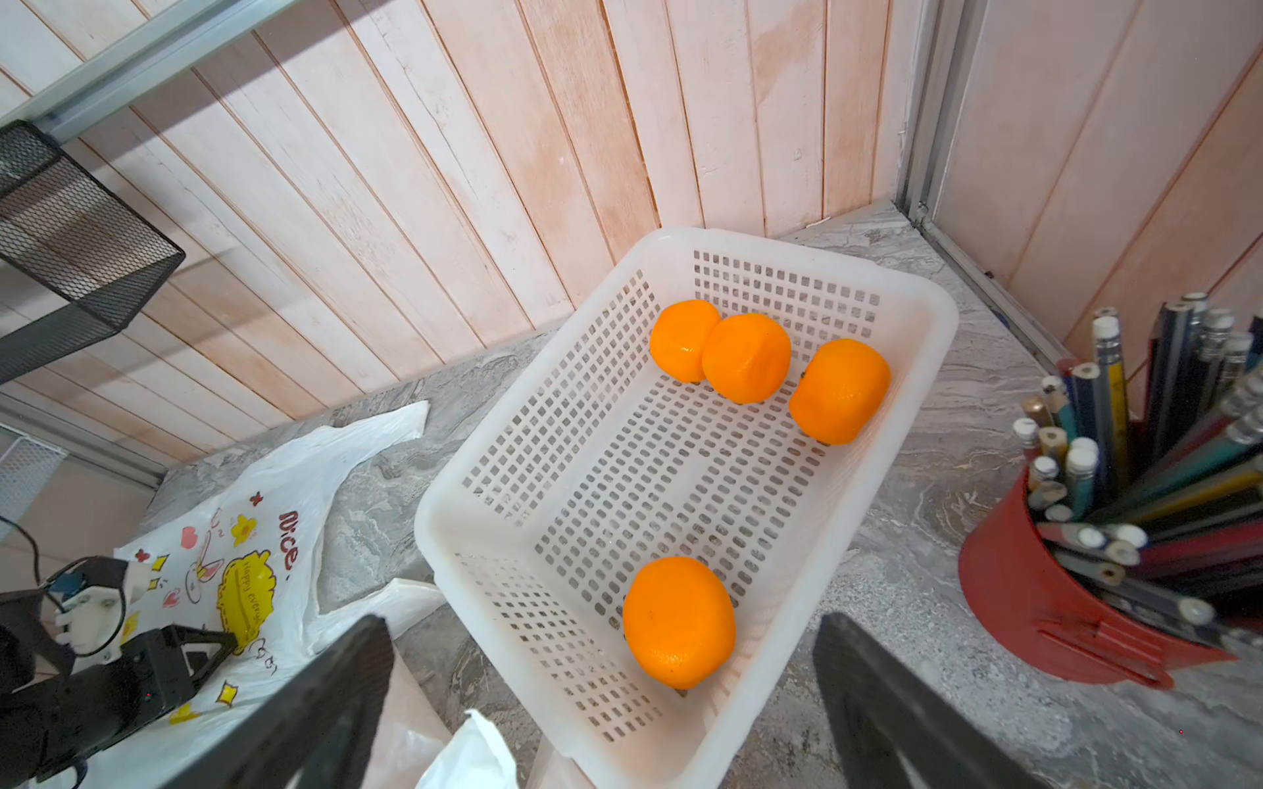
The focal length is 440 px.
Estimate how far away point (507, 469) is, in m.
0.382
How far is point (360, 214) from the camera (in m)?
0.492
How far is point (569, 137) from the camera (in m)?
0.449
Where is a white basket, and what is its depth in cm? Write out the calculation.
Position in the image: (943, 321)
Endpoints: (531, 715), (790, 243)
Apparent size = √((790 − 531)² + (715 − 243)²) = 538 px
Real size ≈ 35.5 cm
Depth = focal length × real size / apparent size = 440 × 35.5 / 538 = 29.0 cm
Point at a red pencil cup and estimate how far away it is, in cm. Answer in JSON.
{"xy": [1060, 594], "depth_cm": 19.5}
